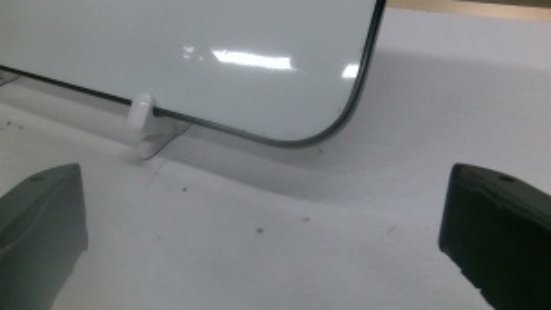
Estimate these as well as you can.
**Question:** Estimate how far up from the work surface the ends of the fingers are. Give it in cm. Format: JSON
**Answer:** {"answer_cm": 5.9}

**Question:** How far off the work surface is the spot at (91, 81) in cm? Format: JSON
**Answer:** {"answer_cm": 3.3}

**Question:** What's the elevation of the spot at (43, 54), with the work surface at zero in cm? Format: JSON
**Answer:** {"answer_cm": 3.9}

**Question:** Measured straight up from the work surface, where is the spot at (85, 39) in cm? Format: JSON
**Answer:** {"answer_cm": 5.0}

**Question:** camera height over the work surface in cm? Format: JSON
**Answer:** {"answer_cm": 13.7}

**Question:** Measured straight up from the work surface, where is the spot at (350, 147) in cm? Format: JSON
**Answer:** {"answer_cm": 0.0}

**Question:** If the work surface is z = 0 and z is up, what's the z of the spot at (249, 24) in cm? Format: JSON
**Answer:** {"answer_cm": 6.6}

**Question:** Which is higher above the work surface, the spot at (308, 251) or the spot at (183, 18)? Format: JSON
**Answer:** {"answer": "spot at (183, 18)"}

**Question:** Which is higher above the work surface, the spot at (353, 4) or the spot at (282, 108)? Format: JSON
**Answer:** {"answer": "spot at (353, 4)"}

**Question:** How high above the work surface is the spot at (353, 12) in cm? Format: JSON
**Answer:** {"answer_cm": 7.4}

